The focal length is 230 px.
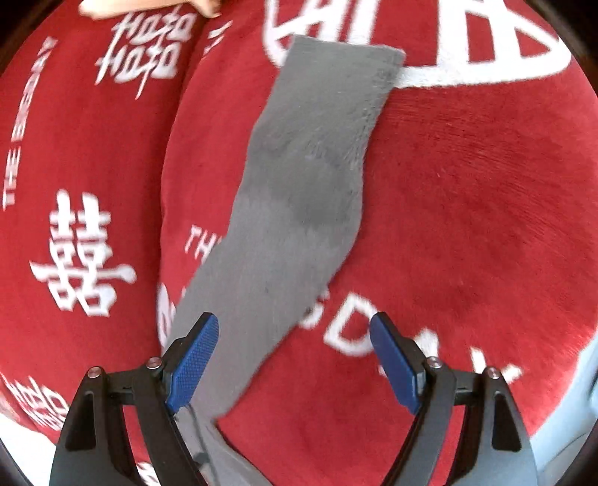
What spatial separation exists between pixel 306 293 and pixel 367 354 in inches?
1.74

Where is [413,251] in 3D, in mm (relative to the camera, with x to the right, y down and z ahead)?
(50, -2, 88)

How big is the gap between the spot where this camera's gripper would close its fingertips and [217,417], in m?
0.15

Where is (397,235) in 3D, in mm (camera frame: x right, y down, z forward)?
(44, -9, 92)

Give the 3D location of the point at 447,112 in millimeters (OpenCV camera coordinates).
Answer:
(62, -58, 66)

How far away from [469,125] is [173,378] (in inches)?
5.69

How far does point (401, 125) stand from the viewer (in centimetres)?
8.0

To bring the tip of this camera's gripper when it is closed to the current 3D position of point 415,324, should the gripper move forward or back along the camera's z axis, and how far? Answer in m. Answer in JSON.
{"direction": "back", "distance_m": 0.042}

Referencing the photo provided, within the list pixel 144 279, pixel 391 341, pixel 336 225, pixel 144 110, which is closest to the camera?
pixel 391 341

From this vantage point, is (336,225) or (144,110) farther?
(144,110)

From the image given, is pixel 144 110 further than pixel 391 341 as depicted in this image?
Yes

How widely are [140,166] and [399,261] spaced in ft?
0.99

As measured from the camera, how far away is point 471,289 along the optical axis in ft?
0.24

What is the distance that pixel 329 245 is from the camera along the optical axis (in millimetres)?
112

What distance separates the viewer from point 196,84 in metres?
0.17

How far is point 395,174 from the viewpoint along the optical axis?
8.8 cm

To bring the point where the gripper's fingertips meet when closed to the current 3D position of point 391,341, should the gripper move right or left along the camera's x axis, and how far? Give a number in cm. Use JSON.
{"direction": "right", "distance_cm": 3.6}

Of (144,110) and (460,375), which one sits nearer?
(460,375)

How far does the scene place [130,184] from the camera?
0.23m

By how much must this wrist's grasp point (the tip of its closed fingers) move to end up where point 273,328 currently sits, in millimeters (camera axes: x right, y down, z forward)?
(-14, 7, 4)

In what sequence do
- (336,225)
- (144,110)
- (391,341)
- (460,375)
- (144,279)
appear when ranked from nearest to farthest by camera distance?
(460,375) < (391,341) < (336,225) < (144,110) < (144,279)

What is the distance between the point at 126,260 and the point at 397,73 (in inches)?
13.87

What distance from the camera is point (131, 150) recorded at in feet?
0.70

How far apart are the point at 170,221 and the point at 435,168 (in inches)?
10.69

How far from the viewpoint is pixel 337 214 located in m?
0.11

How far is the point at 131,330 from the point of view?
0.30 m

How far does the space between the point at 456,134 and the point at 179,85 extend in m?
0.32
